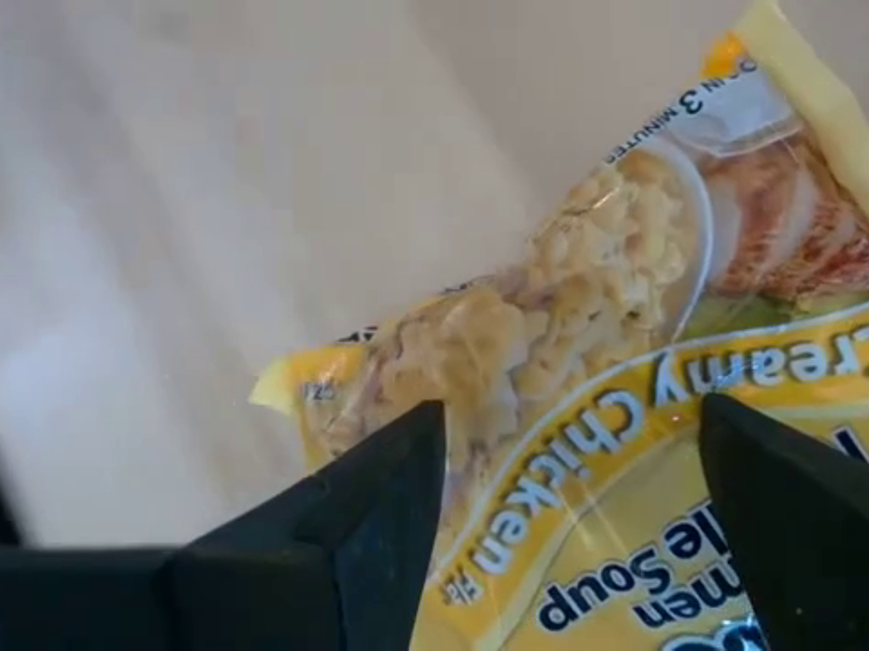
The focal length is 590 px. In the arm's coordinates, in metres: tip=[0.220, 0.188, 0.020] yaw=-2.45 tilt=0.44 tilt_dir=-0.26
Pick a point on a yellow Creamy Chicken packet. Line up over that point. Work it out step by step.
Yellow Creamy Chicken packet: pixel (670, 362)
Where the gripper would land: (579, 424)
Offset right in the picture ≈ 0.016 m
Offset up in the picture ≈ 0.011 m
Picture right, in the arm's axes = (cos(yaw), sin(yaw)) = (cos(-2.45), sin(-2.45)) = (-0.770, -0.638)
Picture up, in the arm's axes = (-sin(yaw), cos(yaw)) = (0.638, -0.770)
Move = offset right × picture right + offset up × picture up = 0.016 × (-0.770, -0.638) + 0.011 × (0.638, -0.770) = (-0.005, -0.019) m
Goal = tip + move = (0.220, 0.188) + (-0.005, -0.019) = (0.215, 0.169) m
Length of the move = √((-0.005)² + (-0.019)²) = 0.01965 m
Lined up to begin with (within 0.02 m)? 0.01965 < 0.02, so yes
